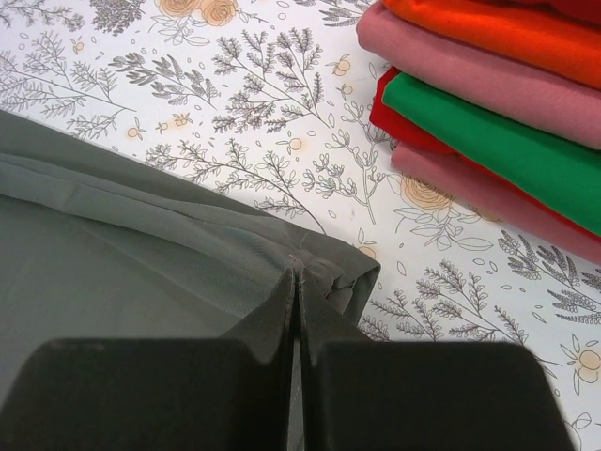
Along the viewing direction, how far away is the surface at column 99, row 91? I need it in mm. 307 mm, roughly.
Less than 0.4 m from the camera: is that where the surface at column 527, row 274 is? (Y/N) Y.
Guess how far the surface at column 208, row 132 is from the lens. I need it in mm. It's about 280 mm away.
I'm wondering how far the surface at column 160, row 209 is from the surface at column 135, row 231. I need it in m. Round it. Close to 0.03 m.
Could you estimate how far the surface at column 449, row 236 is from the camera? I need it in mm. The camera is 233 mm from the surface at column 449, row 236.
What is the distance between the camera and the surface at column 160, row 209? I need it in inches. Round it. Depth: 10 in.
